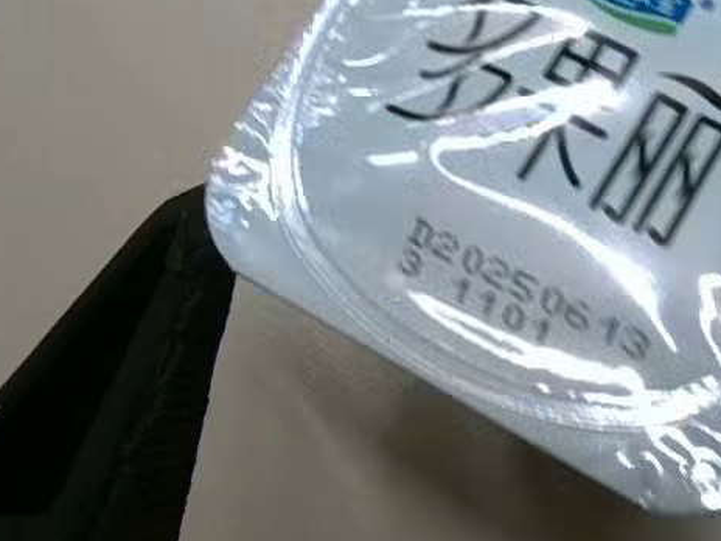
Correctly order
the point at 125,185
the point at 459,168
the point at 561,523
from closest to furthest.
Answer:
the point at 459,168 → the point at 561,523 → the point at 125,185

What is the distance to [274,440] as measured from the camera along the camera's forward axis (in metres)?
0.177

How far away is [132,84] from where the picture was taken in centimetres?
20.7

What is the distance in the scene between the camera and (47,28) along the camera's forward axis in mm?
217

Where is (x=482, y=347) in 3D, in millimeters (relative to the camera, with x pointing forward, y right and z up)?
(97, 12, -7)

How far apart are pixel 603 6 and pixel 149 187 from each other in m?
0.113

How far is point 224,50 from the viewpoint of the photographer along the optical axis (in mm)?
202

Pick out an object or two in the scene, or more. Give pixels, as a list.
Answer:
- cup [597, 150]

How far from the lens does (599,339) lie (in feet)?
0.314

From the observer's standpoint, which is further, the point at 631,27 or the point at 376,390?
the point at 376,390

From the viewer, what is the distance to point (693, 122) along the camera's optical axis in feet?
0.333

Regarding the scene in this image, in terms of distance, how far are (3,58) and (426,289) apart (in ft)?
0.488

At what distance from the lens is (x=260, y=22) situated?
0.201m

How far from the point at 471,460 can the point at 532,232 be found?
0.242 feet

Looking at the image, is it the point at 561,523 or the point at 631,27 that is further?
the point at 561,523

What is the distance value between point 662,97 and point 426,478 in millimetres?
84

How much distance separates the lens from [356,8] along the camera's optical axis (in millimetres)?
111

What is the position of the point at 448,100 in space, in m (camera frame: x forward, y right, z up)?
(0.106, 0.009, 0.018)
